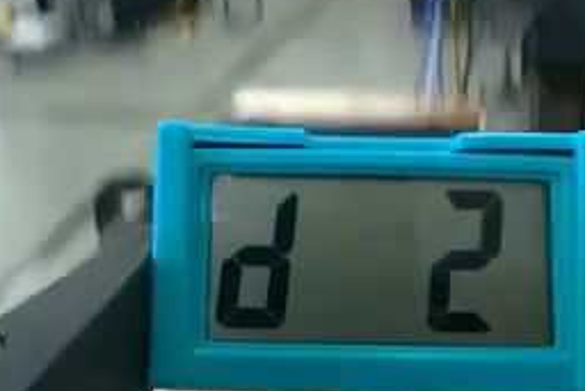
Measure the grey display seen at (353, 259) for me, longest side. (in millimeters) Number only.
44
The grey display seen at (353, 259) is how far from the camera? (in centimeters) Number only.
9.5
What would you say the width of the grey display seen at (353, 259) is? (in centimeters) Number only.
2.1
